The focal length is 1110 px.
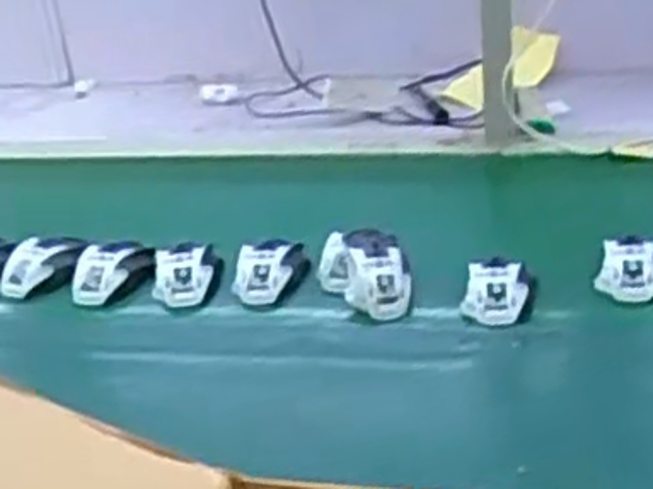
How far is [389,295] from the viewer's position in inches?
45.20

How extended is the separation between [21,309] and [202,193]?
34.5 cm

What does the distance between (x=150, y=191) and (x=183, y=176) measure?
1.89 inches

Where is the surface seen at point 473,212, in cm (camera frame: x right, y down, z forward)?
(19.2, -4.2, 144.0)

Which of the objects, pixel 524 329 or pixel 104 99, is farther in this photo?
pixel 104 99

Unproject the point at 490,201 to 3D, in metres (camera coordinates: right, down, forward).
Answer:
(0.215, -0.056, 1.445)

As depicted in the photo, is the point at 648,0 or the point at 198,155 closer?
the point at 198,155

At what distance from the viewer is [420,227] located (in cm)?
140.8

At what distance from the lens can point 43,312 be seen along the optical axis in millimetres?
1200

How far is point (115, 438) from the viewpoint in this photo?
0.761 meters

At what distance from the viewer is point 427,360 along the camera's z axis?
1.067 meters

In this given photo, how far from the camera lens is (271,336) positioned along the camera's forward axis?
44.35 inches

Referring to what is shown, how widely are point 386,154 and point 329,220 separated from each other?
0.136 m

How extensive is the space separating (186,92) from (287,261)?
680 mm

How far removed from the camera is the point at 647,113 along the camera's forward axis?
1.663 metres

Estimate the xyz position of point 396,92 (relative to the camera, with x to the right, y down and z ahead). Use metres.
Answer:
(0.107, -0.231, 1.692)

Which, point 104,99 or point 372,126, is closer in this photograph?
point 372,126

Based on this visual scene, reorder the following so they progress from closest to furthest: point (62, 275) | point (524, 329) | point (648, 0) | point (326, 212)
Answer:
1. point (524, 329)
2. point (62, 275)
3. point (326, 212)
4. point (648, 0)

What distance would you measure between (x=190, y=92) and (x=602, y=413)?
39.58 inches

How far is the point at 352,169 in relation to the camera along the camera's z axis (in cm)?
149.2

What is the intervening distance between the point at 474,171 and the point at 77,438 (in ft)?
2.849

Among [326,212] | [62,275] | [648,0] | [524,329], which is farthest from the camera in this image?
[648,0]

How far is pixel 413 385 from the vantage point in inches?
41.10
